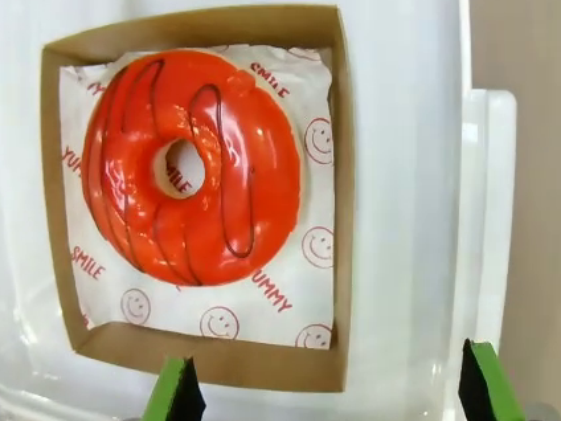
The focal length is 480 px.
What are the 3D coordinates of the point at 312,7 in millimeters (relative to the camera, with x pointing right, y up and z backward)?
(10, 67, -149)

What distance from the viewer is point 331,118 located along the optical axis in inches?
7.04

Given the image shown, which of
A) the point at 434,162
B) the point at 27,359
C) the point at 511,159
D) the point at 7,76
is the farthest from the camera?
the point at 27,359

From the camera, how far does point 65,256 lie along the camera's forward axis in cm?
20.7

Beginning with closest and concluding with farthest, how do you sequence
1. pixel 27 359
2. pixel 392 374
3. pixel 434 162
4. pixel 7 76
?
pixel 434 162 → pixel 392 374 → pixel 7 76 → pixel 27 359

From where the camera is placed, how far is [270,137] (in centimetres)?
16.2

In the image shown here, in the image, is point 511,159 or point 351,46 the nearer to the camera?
point 511,159

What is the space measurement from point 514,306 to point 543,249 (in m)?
0.028

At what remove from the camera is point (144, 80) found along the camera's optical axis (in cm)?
16.6

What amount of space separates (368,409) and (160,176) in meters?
0.138

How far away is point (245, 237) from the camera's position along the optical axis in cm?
16.9

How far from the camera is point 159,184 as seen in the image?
0.187m

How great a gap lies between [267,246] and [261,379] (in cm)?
5.9

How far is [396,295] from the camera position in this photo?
191mm

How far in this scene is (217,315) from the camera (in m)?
0.213

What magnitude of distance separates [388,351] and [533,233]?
80 mm

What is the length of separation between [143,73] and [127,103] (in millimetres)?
13

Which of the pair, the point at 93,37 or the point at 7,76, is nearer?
the point at 93,37

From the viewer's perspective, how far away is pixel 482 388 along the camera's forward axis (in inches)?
4.36

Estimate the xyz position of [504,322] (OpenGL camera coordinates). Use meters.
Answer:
(0.097, -0.049, -0.189)

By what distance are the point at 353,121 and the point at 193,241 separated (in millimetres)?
76

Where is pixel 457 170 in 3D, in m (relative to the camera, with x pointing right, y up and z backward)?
(0.064, 0.015, -0.167)

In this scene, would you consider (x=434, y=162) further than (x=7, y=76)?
No
